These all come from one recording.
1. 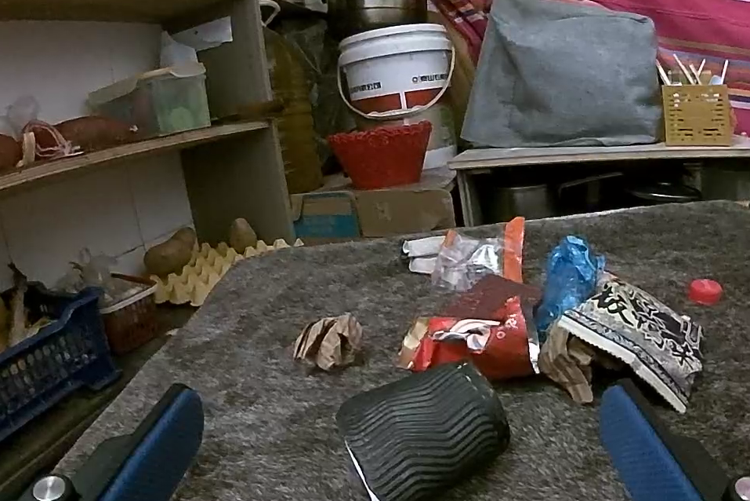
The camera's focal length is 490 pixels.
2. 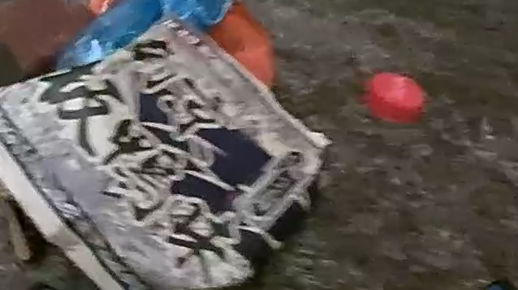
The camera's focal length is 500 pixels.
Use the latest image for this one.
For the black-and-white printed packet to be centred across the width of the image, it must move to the right.
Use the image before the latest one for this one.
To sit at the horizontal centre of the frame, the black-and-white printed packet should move left.
